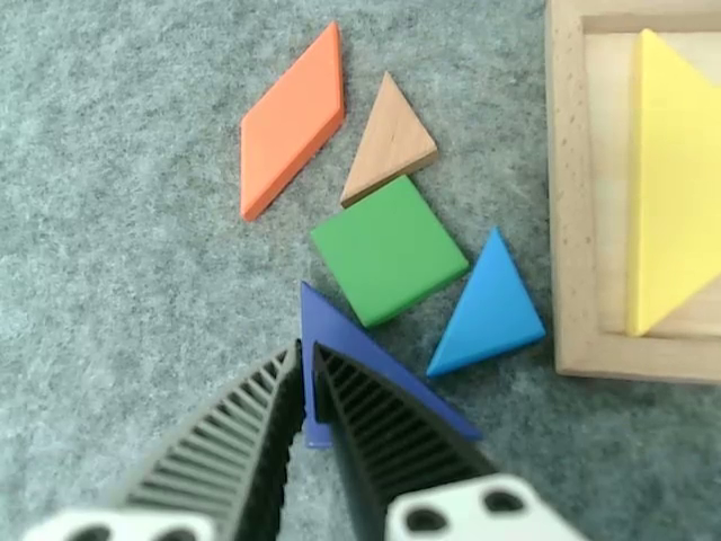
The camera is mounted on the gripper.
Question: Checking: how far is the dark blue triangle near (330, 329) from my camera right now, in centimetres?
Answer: 14.2 centimetres.

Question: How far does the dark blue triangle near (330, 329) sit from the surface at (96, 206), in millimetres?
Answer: 98 millimetres.

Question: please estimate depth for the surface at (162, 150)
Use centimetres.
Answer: 18.1 centimetres.

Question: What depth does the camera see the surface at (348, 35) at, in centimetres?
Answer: 17.7 centimetres.

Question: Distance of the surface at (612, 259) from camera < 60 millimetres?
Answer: No.

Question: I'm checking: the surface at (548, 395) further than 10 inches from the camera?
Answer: No.

